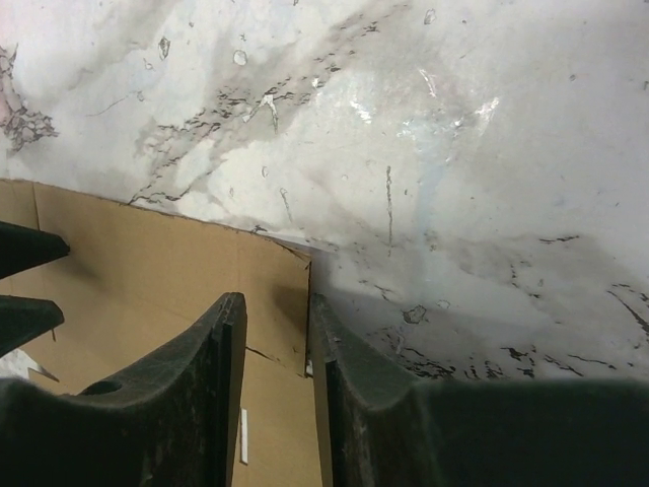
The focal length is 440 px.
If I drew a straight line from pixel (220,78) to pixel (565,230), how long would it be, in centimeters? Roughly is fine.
They're about 12 centimeters apart.
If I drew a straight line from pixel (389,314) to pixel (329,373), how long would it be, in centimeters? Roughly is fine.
They're about 6 centimeters apart.
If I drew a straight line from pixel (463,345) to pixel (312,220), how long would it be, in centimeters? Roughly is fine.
They're about 6 centimeters apart.
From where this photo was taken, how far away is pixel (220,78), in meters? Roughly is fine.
Maybe 0.16 meters.
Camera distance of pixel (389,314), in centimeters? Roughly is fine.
I'd estimate 14 centimeters.
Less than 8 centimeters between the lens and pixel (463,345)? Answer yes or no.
No
